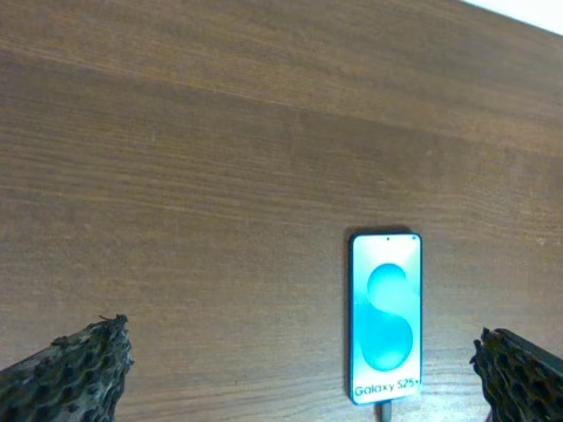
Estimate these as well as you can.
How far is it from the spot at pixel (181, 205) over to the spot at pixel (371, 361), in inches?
8.7 in.
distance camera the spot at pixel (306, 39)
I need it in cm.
34.7 cm.
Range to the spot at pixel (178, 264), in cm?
31.4 cm.
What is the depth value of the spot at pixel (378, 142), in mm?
364 mm.
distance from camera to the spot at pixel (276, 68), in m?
0.339 m.
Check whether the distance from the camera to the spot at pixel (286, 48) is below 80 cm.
Yes.
